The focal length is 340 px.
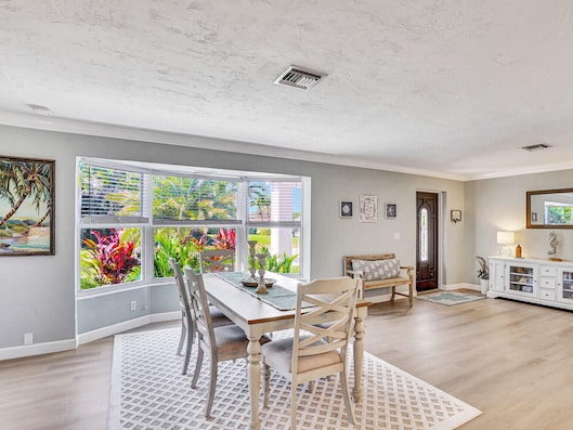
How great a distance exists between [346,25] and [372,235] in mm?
4435

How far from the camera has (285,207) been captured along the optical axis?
528 centimetres

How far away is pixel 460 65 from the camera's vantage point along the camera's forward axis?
2170 mm

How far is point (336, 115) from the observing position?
130 inches

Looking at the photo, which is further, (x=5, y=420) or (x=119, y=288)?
(x=119, y=288)

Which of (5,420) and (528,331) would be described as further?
(528,331)

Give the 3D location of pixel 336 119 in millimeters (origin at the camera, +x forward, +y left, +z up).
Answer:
(3436, -511, 965)

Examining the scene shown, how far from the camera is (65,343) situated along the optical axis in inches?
144

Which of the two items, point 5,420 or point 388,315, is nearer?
point 5,420

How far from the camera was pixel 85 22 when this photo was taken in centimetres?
182

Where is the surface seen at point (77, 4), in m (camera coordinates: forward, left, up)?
(1.68, 0.98, 0.99)

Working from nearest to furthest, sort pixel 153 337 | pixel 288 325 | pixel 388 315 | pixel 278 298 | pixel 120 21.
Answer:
pixel 120 21 → pixel 288 325 → pixel 278 298 → pixel 153 337 → pixel 388 315

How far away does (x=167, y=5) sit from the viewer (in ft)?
5.45

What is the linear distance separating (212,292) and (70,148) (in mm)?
2302

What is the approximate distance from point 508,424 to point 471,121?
265 cm

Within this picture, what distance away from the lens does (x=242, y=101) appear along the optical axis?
2974 mm

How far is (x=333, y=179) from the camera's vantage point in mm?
5421

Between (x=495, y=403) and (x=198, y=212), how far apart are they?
13.1 ft

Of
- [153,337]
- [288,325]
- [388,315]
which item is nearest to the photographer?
[288,325]

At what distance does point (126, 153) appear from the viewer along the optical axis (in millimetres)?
3997

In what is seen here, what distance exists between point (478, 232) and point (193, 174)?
18.9ft

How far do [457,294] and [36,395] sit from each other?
20.9 ft

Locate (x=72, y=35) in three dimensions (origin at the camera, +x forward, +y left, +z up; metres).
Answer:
(1.96, 1.18, 0.99)
